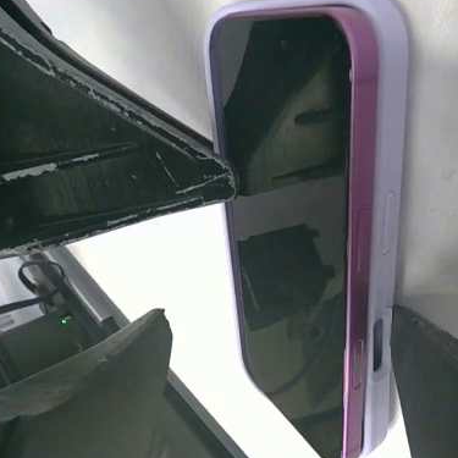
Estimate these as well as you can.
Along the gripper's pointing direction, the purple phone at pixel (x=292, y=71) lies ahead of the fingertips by 4.1 centimetres.
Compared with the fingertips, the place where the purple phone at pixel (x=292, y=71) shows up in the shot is higher.
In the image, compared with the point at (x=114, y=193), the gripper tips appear lower.
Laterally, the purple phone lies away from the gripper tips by 0.3 centimetres to the right.
